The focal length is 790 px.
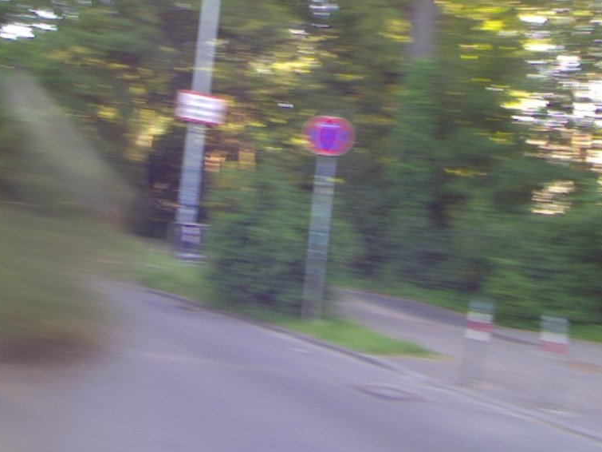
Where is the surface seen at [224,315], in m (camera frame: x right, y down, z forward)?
(-1.33, 1.47, 13.39)

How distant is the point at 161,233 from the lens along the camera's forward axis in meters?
35.2

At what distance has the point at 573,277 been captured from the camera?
16.5 meters

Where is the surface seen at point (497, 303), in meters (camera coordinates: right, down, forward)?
(3.95, 1.53, 16.69)

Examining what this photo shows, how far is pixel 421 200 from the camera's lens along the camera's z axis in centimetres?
2025

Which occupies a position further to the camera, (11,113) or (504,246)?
(11,113)

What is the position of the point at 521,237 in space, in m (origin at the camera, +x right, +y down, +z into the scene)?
(4.69, 0.24, 17.55)

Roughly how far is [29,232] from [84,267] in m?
5.56

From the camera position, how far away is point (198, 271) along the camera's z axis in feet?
52.0

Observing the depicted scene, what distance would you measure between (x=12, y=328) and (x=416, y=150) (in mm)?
13517

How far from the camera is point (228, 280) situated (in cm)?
1315

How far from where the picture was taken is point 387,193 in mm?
21144

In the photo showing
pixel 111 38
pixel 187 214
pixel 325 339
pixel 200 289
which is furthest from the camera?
pixel 187 214

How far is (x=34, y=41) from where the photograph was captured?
79.8 feet

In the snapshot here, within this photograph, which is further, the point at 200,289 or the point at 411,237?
the point at 411,237

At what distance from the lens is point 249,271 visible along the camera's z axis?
1287cm

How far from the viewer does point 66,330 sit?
9.39 metres

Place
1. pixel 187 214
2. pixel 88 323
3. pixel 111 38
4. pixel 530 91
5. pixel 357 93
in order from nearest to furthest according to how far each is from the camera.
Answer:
1. pixel 88 323
2. pixel 530 91
3. pixel 111 38
4. pixel 357 93
5. pixel 187 214

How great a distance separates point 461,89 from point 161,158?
21.6 meters

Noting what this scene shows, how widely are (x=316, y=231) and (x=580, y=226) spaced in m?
7.69

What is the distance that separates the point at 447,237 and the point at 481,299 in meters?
3.13

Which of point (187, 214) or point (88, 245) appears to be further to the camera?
point (187, 214)

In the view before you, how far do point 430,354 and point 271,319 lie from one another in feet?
8.58
